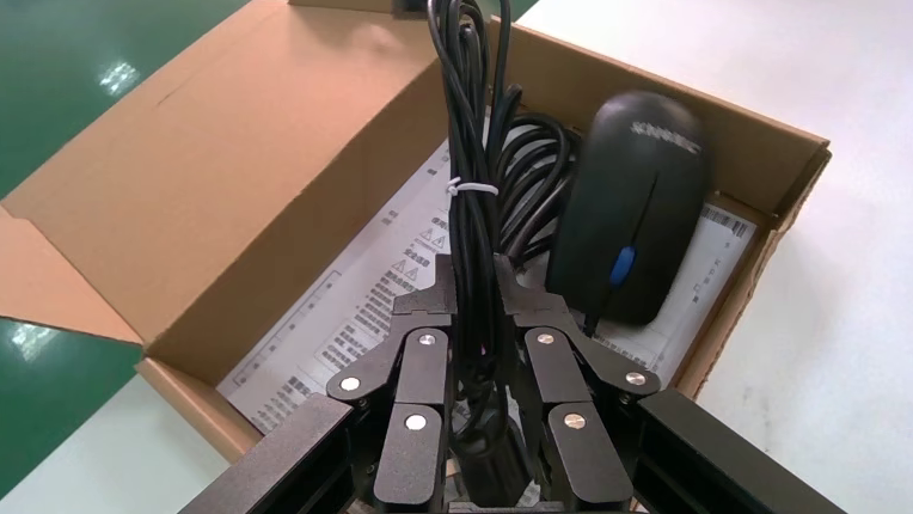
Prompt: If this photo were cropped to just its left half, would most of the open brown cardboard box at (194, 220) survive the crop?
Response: Yes.

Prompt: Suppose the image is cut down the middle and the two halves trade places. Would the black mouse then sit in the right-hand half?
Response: No.

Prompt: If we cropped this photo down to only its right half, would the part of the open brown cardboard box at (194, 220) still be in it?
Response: No.

